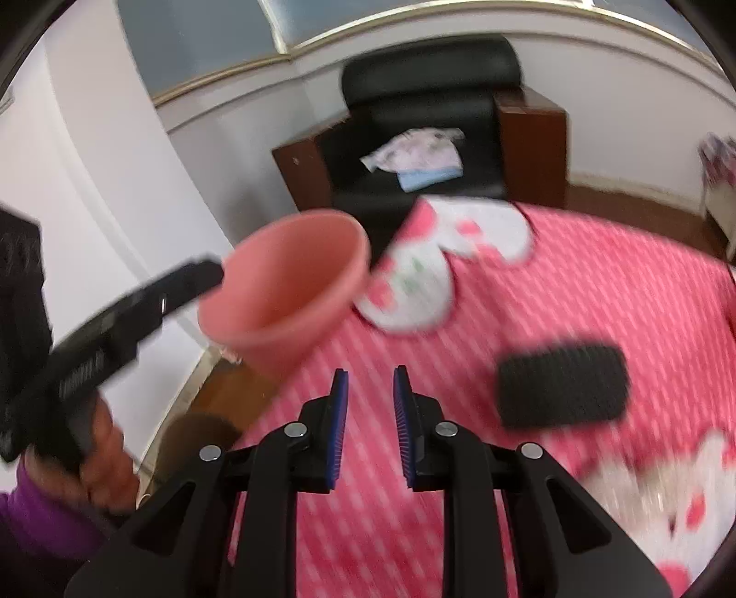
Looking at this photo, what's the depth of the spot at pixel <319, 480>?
2.5 inches.
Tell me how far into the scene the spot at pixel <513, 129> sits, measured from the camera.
20.5 inches.
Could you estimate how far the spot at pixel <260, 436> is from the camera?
7.7 inches.
